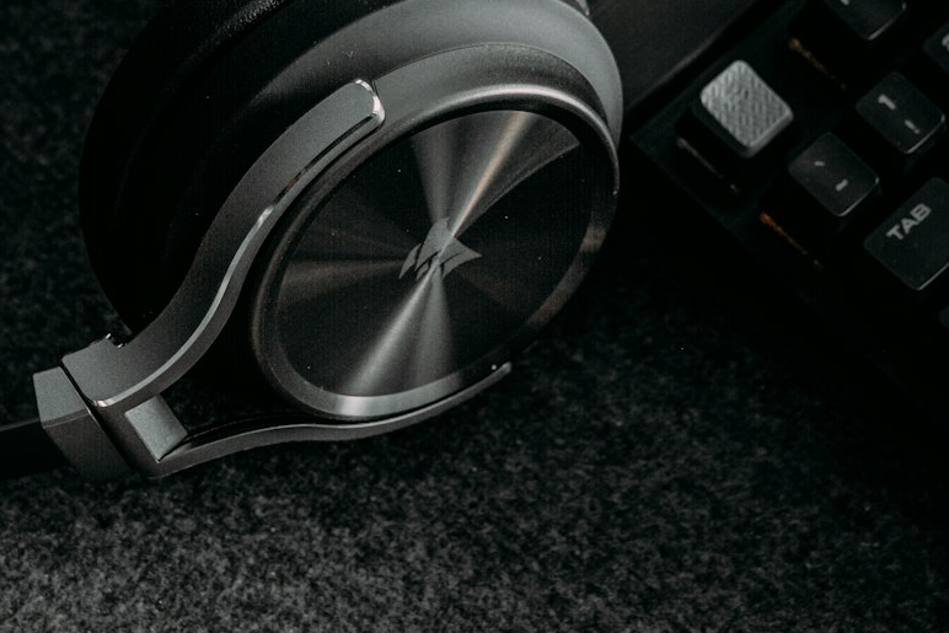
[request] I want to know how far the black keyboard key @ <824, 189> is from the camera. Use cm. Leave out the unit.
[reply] 42.2
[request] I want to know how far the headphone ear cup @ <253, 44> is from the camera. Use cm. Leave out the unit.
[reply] 37.3
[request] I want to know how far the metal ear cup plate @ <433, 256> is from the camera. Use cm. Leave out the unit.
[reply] 39.6
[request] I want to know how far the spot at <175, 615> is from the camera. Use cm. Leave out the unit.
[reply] 42.0
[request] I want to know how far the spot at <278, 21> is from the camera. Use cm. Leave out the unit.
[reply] 37.4
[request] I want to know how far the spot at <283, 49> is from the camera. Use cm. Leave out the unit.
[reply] 37.0
